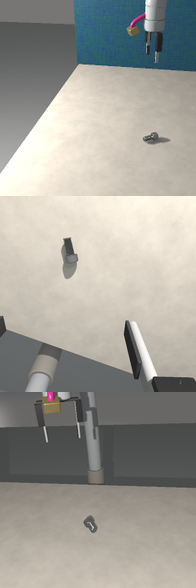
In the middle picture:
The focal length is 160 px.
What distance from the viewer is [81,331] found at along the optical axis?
49.1cm

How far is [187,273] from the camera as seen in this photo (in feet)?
1.356

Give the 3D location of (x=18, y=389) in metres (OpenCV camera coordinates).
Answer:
(-0.846, 1.009, 1.682)

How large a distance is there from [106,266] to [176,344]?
13.84 inches

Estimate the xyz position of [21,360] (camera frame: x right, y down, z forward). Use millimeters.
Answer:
(-736, 640, 1517)

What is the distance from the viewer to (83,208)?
35.3 centimetres

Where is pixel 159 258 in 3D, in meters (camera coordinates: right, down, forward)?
(0.155, -0.091, 0.397)

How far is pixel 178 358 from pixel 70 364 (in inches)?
48.54

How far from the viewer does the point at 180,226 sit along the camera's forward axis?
0.367 m

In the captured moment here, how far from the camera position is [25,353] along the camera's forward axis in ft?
4.860

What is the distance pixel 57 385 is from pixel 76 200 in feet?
5.905

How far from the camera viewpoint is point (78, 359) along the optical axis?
1513mm

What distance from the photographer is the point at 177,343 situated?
509mm

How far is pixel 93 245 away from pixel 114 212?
8.7 centimetres

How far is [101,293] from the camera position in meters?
0.438

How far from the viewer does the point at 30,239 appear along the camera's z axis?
38.0 centimetres
